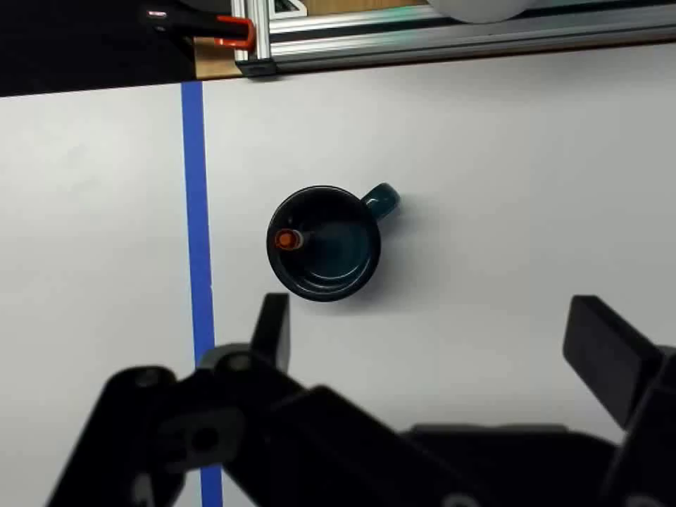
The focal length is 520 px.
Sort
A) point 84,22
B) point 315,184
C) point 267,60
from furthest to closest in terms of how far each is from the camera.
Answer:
point 84,22
point 315,184
point 267,60

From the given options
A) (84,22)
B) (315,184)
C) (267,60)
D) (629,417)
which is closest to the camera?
(629,417)

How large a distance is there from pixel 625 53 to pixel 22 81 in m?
0.659

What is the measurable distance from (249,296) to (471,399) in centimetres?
25.9

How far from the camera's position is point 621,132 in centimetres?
52.3

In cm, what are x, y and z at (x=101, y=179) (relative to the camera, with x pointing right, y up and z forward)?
(-26.3, 8.3, 57.1)

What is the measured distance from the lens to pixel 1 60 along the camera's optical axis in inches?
25.30

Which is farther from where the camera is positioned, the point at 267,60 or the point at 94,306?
the point at 94,306

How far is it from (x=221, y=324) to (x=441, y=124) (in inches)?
12.48

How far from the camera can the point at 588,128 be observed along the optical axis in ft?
1.725

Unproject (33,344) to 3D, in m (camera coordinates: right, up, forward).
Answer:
(-0.347, -0.104, 0.583)

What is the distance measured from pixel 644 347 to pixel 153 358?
0.533 m

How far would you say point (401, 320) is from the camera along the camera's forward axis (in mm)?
547

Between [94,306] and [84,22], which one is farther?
[84,22]

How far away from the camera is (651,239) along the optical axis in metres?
0.524

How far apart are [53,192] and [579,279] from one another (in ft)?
1.888

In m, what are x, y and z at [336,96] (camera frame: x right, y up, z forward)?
(-0.002, 0.166, 0.546)

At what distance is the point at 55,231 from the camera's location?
0.577 metres

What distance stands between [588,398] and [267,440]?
524 mm

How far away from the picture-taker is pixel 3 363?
0.587 metres

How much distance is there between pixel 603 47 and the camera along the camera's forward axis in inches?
20.54

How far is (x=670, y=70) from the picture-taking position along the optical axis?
20.35 inches
